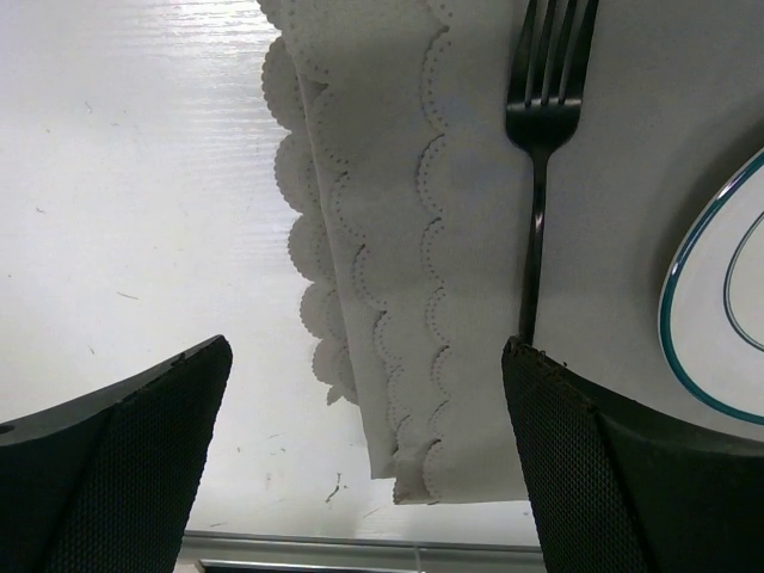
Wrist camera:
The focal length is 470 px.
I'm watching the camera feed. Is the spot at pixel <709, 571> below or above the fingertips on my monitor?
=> below
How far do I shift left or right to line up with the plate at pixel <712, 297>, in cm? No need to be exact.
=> right 15 centimeters
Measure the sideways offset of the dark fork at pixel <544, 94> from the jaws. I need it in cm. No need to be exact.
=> right 6 centimeters
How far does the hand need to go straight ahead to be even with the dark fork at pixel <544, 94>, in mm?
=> 77 millimeters
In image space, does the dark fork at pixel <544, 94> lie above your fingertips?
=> yes
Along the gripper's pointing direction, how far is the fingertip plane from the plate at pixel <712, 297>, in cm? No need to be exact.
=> 5 centimeters
